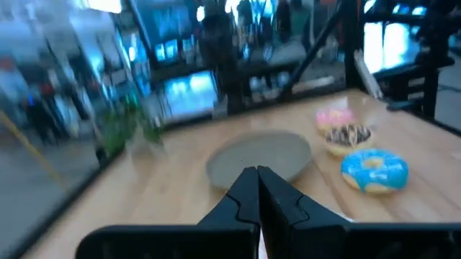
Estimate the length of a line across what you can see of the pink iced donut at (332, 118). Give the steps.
Actual size: about 7.8 cm
Edges: (316, 123), (351, 111)
Size in pixels = sqrt((351 - 316)^2 + (123 - 111)^2) = 37 px
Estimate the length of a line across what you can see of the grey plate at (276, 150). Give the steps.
Actual size: about 19.6 cm
Edges: (206, 165), (310, 151)
Size in pixels = sqrt((310 - 206)^2 + (165 - 151)^2) = 105 px
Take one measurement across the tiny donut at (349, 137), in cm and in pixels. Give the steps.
Actual size: about 8.1 cm
Edges: (325, 145), (372, 133)
Size in pixels = sqrt((372 - 325)^2 + (145 - 133)^2) = 49 px
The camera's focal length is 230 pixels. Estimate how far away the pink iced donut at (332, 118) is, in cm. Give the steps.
Distance from the camera = focal length * actual size / size in pixels = 230 * 7.8 / 37 = 48.5 cm
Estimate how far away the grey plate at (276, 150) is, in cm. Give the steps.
Distance from the camera = focal length * actual size / size in pixels = 230 * 19.6 / 105 = 42.9 cm
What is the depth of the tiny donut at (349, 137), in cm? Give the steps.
Distance from the camera = focal length * actual size / size in pixels = 230 * 8.1 / 49 = 38.0 cm
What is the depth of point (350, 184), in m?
0.339
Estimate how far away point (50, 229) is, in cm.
41.4
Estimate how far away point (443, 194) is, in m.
0.287
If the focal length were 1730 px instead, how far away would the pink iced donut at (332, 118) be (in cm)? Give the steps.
Distance from the camera = focal length * actual size / size in pixels = 1730 * 7.8 / 37 = 364.7 cm
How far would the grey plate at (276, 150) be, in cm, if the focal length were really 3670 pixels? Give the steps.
Distance from the camera = focal length * actual size / size in pixels = 3670 * 19.6 / 105 = 685.1 cm
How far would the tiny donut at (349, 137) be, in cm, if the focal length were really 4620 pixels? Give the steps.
Distance from the camera = focal length * actual size / size in pixels = 4620 * 8.1 / 49 = 763.7 cm
